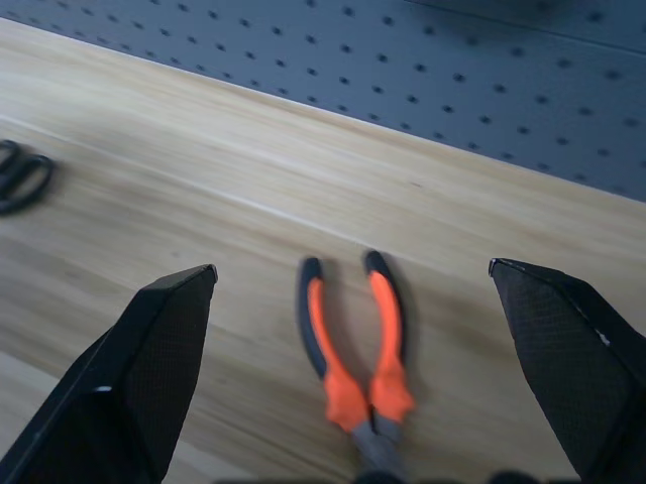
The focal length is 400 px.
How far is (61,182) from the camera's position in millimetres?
266

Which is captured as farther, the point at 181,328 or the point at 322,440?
the point at 322,440

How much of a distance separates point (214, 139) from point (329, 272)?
13.6 cm

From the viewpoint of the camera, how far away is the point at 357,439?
172mm

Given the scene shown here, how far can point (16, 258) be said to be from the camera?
0.24 meters

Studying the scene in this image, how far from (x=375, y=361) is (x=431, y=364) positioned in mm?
28

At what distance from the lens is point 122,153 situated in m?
0.28

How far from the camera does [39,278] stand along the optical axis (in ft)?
0.75

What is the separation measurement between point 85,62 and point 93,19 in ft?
0.12

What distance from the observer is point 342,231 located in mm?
248

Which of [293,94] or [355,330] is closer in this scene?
[355,330]

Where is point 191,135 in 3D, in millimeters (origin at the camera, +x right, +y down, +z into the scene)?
(-93, -81, 290)

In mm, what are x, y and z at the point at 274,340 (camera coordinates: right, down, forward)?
(-23, 50, 210)

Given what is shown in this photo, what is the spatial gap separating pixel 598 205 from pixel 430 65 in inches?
5.79

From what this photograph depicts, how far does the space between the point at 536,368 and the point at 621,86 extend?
204 mm

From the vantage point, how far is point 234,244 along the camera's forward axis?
242 mm

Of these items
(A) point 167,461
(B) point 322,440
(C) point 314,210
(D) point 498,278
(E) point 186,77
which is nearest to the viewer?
(A) point 167,461

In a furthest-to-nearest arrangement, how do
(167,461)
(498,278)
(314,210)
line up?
(314,210) → (498,278) → (167,461)

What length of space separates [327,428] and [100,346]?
147 mm

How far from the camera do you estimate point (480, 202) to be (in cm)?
26.1

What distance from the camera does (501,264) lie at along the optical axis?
101 millimetres

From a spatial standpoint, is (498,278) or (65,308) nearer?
(498,278)

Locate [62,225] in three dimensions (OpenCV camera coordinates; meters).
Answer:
(-0.162, -0.013, 0.248)
